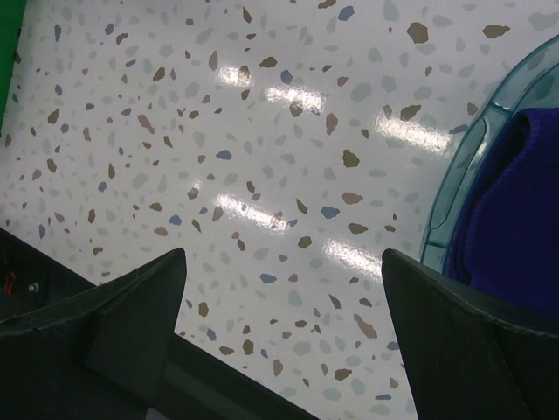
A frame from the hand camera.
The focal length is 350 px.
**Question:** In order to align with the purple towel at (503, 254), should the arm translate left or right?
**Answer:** right

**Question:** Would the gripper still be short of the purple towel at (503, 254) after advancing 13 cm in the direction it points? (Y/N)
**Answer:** N

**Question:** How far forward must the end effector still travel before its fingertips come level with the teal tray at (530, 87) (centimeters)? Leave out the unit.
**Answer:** 12.2

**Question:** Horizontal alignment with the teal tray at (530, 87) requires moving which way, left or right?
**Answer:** right

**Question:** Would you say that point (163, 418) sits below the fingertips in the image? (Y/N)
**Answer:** Y

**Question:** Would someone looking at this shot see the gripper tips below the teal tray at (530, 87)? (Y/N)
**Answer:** Y

